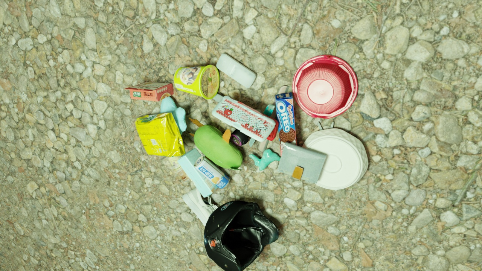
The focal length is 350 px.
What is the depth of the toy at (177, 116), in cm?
123.6
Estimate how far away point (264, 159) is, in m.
1.164
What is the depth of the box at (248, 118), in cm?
106.5
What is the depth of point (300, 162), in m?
1.045
